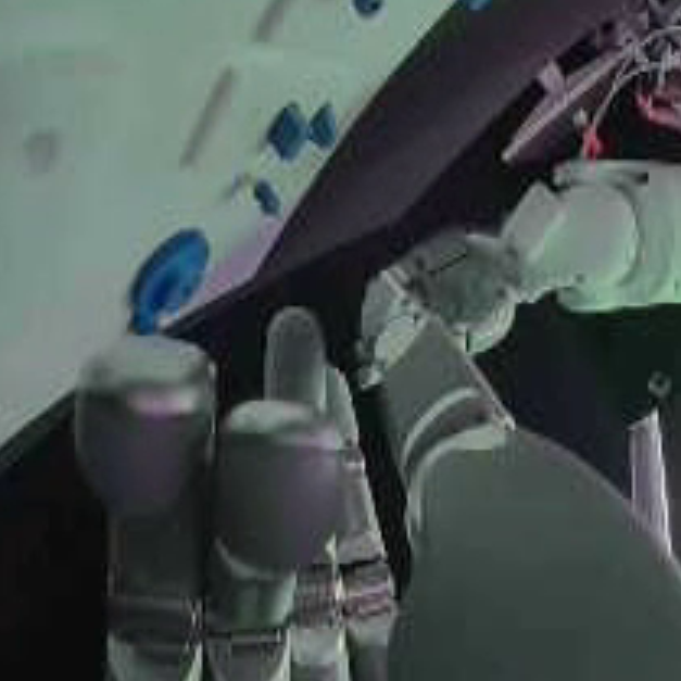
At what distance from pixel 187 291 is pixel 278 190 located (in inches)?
4.00

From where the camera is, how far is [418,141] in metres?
0.553

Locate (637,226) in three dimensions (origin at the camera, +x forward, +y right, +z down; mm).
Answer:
(319, 241, -92)

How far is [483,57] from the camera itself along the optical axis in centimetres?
43.3

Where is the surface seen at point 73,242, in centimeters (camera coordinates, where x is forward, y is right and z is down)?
(20.6, -13.3, -4.5)

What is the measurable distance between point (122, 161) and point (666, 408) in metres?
3.375

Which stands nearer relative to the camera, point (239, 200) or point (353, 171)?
point (239, 200)

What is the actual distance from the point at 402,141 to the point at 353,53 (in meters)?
0.249

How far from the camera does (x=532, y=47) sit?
50.5cm

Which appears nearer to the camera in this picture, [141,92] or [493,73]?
[141,92]

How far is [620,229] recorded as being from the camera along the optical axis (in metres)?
0.311

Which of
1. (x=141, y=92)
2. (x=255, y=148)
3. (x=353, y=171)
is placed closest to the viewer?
(x=141, y=92)

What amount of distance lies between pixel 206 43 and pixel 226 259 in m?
0.218

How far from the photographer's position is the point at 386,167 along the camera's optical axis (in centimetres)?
55.0

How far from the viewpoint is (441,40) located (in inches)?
13.50

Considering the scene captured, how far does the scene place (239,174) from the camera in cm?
29.5

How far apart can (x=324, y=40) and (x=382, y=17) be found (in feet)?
0.146

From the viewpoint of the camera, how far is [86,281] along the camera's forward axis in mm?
238

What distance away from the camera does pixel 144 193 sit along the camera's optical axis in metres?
0.230

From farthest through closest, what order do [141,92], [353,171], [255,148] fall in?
1. [353,171]
2. [255,148]
3. [141,92]

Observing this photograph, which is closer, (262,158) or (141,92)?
(141,92)

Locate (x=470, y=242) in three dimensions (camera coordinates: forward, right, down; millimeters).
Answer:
(357, 104, -68)
